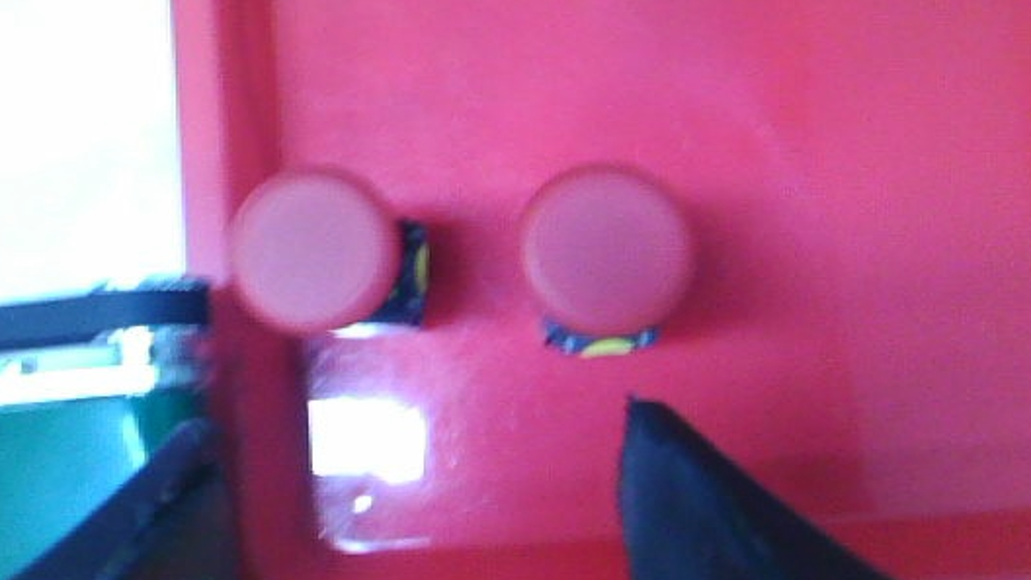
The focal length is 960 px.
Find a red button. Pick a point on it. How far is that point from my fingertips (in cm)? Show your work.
Where the fingertips would meet: at (438, 487), depth ≈ 11.7 cm
Red button: at (604, 237), depth ≈ 20.3 cm
Forward = object depth − fingertip depth = 20.3 − 11.7 = 8.6 cm
Right of the fingertips ≈ 3.7 cm
Down from the fingertips ≈ -2.9 cm
Straight-line distance = √(forward² + right² + down²) = √(8.6² + 3.7² + (-2.9)²) = 9.8 cm
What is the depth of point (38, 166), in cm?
30.4
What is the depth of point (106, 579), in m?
0.08
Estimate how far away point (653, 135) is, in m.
0.28
